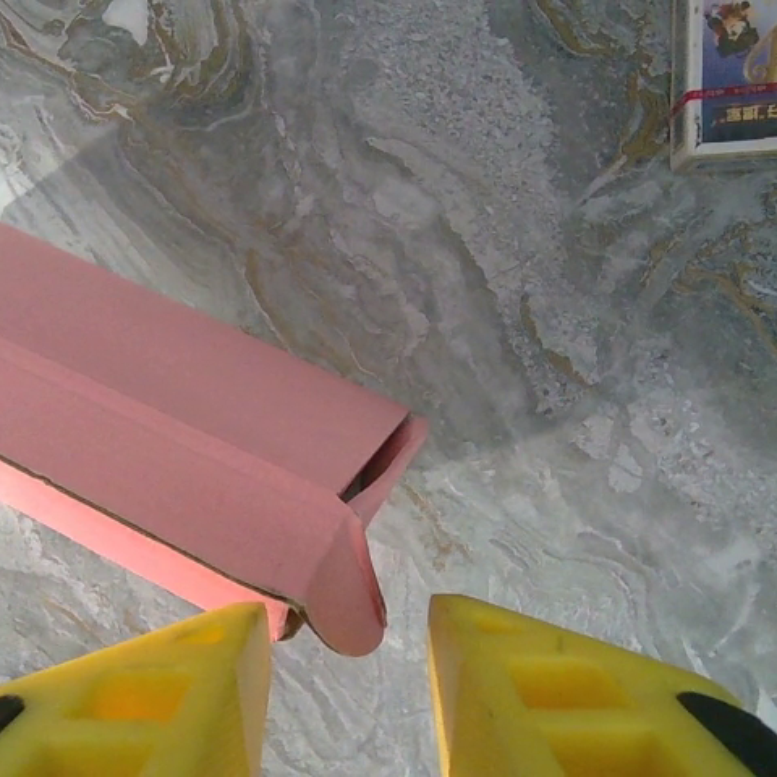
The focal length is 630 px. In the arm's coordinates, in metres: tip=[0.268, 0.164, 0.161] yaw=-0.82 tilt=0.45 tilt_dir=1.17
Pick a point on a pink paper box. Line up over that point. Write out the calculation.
Pink paper box: at (157, 436)
Going straight down, the gripper lands at: (368, 586)
Error right in the picture ≈ -0.038 m
Error up in the picture ≈ 0.027 m
Picture right, in the arm's axes = (cos(yaw), sin(yaw)) = (cos(-0.82), sin(-0.82)) = (0.682, -0.731)
Picture up, in the arm's axes = (-sin(yaw), cos(yaw)) = (0.731, 0.682)
Move = error right · picture right + error up · picture up = -0.038 · (0.682, -0.731) + 0.027 · (0.731, 0.682) = (-0.006, 0.046) m
Goal = tip + move = (0.268, 0.164) + (-0.006, 0.046) = (0.262, 0.210) m
Length of the move = √((-0.006)² + 0.046²) = 0.046 m
Lined up already (within 0.02 m)? 0.046 ≥ 0.02, so no
